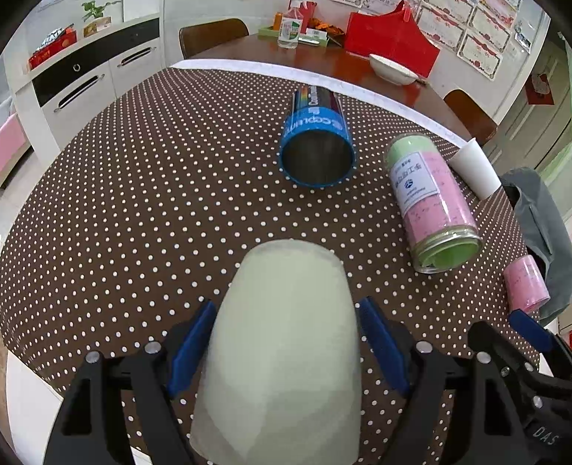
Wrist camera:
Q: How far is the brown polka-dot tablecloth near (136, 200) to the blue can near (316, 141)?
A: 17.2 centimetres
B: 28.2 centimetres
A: A
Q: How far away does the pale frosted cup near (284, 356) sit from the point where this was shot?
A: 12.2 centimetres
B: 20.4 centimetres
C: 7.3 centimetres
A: C
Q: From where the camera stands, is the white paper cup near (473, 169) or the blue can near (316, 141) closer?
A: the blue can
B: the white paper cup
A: A
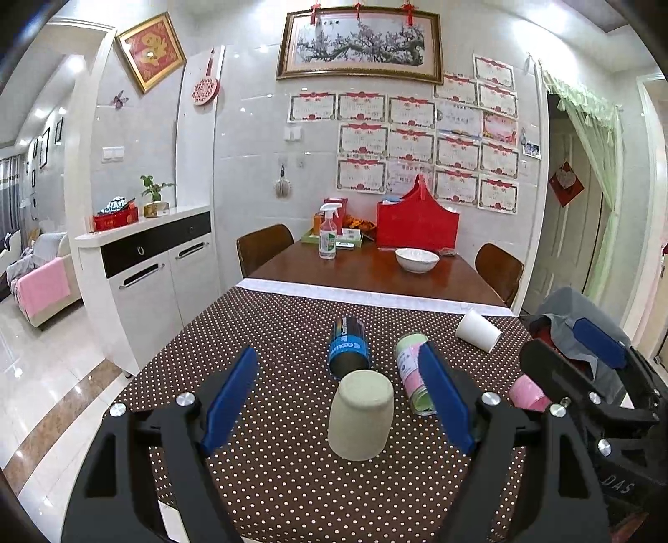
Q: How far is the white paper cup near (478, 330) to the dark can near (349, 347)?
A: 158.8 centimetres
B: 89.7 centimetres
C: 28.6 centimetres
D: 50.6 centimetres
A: C
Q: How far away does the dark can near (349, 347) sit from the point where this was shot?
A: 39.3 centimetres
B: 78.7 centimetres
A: A
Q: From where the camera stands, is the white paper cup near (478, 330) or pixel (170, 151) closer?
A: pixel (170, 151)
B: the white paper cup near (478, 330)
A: B
